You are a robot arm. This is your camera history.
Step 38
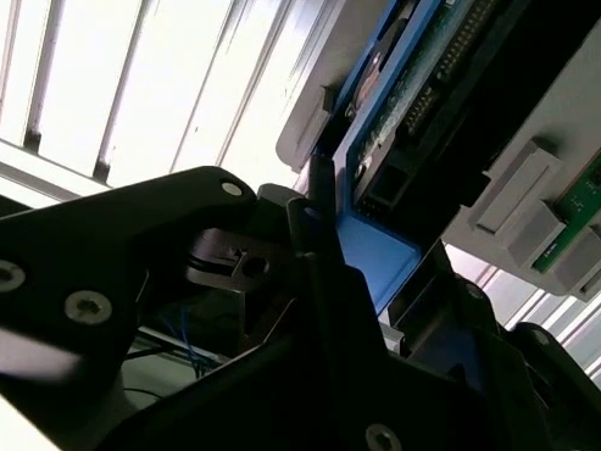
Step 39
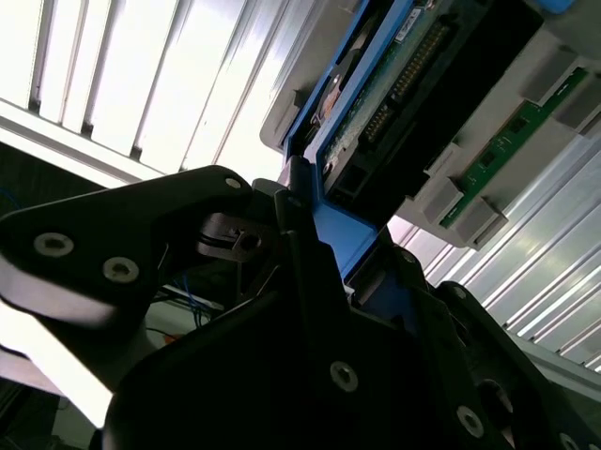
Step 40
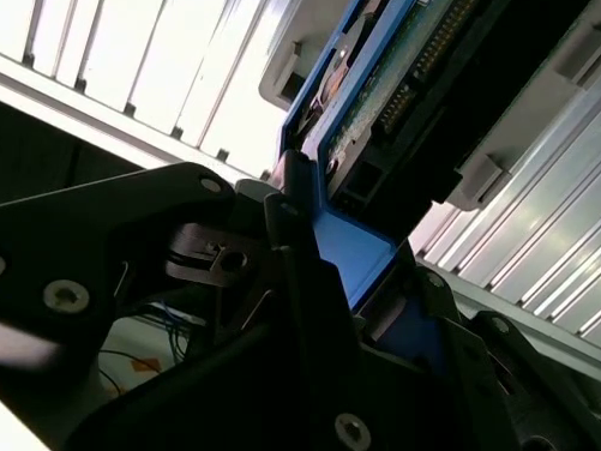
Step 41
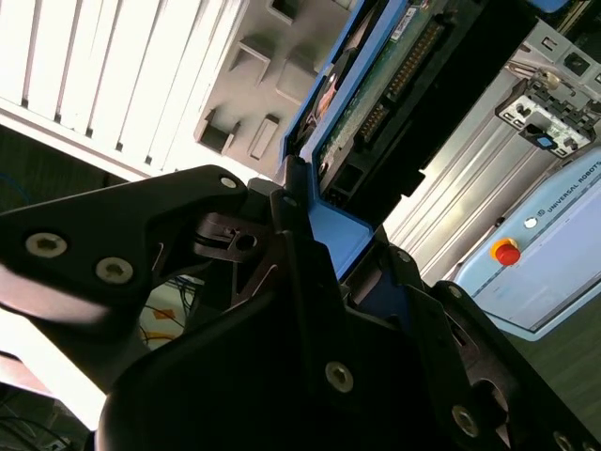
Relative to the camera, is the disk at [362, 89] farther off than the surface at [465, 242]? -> No.
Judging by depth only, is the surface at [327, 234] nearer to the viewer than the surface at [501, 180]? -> Yes.
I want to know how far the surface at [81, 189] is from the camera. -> Approx. 141.6 cm.
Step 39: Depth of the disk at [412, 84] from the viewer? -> Approx. 10.8 cm.
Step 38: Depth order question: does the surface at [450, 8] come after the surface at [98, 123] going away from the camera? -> No.
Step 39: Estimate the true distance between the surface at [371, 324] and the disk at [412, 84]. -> Approx. 6.9 cm.
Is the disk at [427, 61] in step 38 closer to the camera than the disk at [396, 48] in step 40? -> Yes.
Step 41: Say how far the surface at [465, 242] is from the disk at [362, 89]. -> Approx. 48.2 cm.
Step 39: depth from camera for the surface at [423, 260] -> Approx. 34.7 cm.
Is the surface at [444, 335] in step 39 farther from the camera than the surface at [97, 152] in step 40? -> No.
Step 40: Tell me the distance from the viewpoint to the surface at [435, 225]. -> Approx. 42.0 cm.
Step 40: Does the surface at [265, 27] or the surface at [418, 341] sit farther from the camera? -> The surface at [265, 27].
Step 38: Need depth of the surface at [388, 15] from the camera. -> Approx. 21.5 cm.
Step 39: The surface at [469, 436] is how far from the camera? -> Approx. 6.4 cm.
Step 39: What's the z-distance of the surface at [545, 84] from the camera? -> Approx. 24.4 cm.
